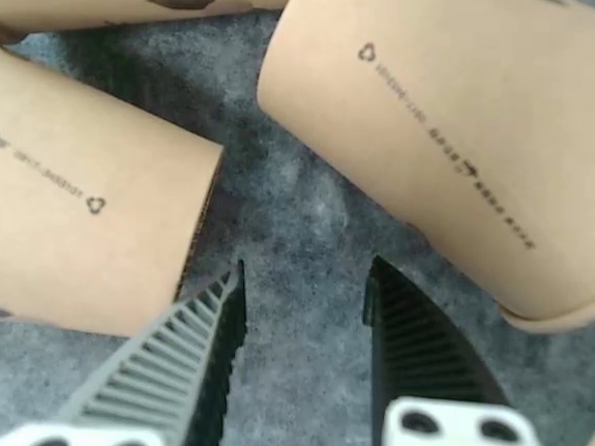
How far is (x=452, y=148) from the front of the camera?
0.09 meters

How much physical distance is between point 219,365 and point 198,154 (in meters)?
0.05

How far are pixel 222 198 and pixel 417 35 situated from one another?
83 mm

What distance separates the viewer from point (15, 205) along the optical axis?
0.09m

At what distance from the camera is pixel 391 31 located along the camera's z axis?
0.09 m

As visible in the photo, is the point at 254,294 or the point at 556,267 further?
the point at 254,294

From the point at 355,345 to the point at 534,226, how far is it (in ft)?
0.26

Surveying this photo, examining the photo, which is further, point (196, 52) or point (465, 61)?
point (196, 52)

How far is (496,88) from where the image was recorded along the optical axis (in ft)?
0.29

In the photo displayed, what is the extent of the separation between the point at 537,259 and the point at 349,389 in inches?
3.25

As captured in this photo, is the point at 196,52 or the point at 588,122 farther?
the point at 196,52

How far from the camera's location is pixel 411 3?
0.09 metres

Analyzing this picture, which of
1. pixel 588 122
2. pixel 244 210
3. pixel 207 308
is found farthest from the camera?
pixel 244 210

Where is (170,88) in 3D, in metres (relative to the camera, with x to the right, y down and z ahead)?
(-0.041, -0.044, 0.152)

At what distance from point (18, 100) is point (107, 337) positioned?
85mm

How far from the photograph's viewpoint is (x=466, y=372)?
0.09 meters

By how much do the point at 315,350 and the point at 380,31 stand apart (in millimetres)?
100

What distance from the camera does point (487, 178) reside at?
9.0 centimetres

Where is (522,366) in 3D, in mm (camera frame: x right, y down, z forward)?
(73, 47, 153)

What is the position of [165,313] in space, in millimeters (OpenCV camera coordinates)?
(-29, 19, 101)

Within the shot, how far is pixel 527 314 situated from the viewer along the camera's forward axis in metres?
0.10

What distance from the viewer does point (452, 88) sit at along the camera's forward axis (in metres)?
0.09

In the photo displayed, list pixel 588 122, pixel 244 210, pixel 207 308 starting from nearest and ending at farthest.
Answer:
pixel 588 122 → pixel 207 308 → pixel 244 210
